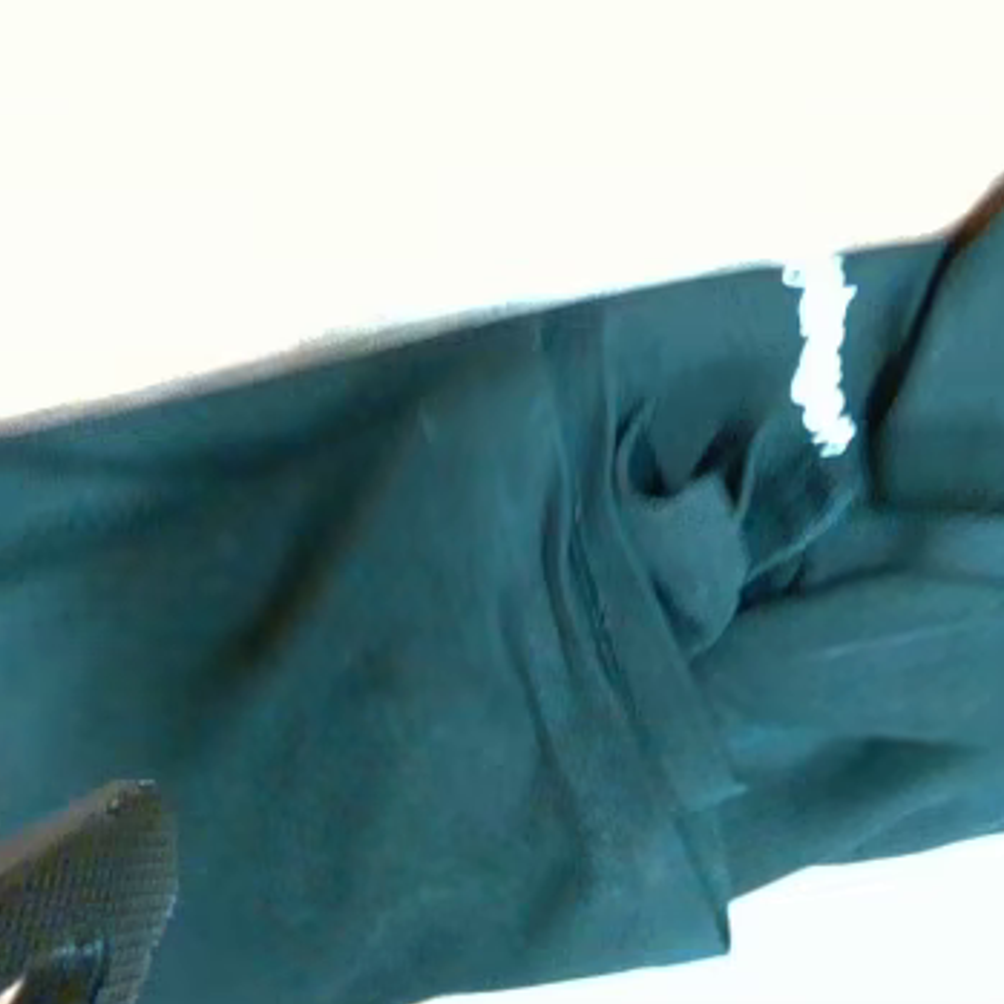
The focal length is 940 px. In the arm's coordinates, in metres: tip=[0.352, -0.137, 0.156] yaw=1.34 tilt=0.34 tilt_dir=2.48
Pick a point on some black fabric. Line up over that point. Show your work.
Black fabric: pixel (548, 657)
Going straight down, the gripper lands at: (539, 556)
Gap right in the picture ≈ 0.002 m
Gap up in the picture ≈ -0.026 m
Picture right, in the arm's axes = (cos(yaw), sin(yaw)) = (cos(1.34), sin(1.34)) = (0.229, 0.973)
Picture up, in the arm's axes = (-sin(yaw), cos(yaw)) = (-0.973, 0.229)
Move = gap right * picture right + gap up * picture up = 0.002 * (0.229, 0.973) + (-0.026) * (-0.973, 0.229) = (0.026, -0.004) m
Goal = tip + move = (0.352, -0.137) + (0.026, -0.004) = (0.378, -0.141) m
Distance to move = sqrt(0.026^2 + (-0.004)^2) = 0.026 m
Lined up already (within 0.02 m)? 0.026 >= 0.02, so no
